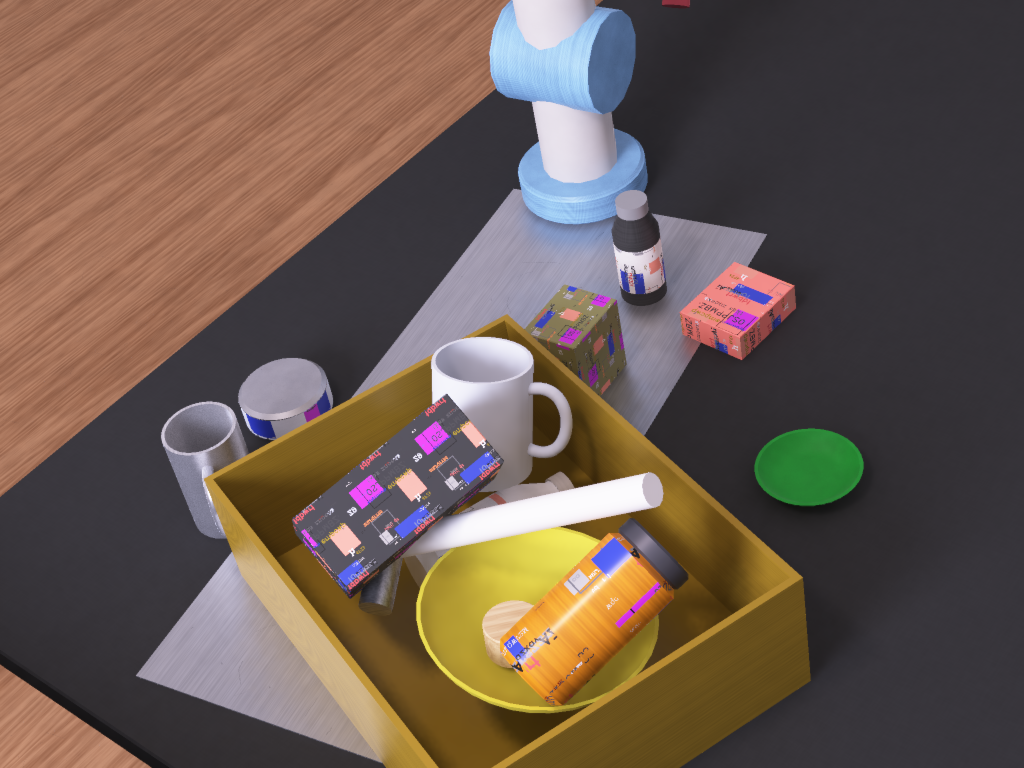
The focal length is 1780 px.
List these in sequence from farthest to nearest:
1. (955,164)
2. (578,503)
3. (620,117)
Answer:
(620,117), (955,164), (578,503)

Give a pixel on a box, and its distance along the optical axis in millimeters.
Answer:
(738, 310), 1646 millimeters

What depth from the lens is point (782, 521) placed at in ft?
4.878

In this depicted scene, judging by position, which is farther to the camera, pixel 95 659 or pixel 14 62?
pixel 14 62

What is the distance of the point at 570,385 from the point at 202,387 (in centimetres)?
43.2

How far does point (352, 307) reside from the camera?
1790 millimetres

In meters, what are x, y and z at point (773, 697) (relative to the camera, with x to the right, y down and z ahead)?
(0.198, 0.237, 1.344)

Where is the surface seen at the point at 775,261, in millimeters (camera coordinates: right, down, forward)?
(257, -120, 1737)

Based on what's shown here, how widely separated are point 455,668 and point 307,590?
0.776ft

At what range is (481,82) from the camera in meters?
3.590

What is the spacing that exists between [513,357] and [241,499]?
0.843 feet

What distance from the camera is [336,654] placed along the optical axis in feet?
4.298

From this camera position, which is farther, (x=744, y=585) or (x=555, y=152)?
(x=555, y=152)

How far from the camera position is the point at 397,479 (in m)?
1.327

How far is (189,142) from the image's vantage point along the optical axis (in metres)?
3.600

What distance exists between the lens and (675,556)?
57.70 inches

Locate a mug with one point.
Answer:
(195, 466)

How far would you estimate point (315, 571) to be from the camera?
5.001 ft

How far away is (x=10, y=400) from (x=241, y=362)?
1460 mm
